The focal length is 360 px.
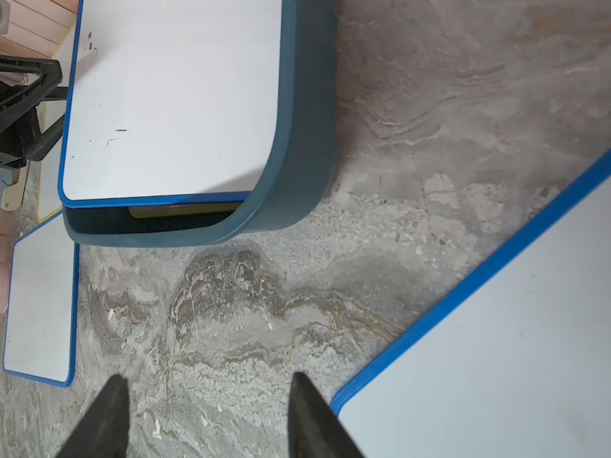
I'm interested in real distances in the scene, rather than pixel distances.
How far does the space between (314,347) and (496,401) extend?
0.269 feet

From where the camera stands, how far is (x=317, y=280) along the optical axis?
0.219m

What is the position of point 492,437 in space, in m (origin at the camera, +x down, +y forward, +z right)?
(0.074, 0.171, 0.067)

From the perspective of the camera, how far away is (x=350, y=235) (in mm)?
210

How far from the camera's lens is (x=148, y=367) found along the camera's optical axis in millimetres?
304

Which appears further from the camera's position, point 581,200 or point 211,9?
point 211,9

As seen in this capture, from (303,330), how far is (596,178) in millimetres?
141

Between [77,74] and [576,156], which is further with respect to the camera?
[77,74]

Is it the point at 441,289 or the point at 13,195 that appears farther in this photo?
the point at 13,195

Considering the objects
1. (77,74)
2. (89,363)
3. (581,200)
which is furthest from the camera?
(89,363)

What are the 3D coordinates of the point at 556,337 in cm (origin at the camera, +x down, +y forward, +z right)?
(3.5, 16.3, 8.6)

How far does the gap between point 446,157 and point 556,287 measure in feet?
0.201

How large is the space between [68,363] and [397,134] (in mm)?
437

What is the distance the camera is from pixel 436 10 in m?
0.191

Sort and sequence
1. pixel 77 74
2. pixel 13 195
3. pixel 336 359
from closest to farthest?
pixel 336 359 → pixel 77 74 → pixel 13 195

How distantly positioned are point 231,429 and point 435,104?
0.719ft

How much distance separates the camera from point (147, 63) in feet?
0.700

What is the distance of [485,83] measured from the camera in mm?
179

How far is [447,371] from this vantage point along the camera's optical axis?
0.179 meters

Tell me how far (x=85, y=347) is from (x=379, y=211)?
36.3 centimetres

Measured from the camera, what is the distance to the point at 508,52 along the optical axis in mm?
175

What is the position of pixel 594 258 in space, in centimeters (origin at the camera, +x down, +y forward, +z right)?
(0.8, 15.8, 9.6)

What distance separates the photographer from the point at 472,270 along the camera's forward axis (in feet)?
0.588
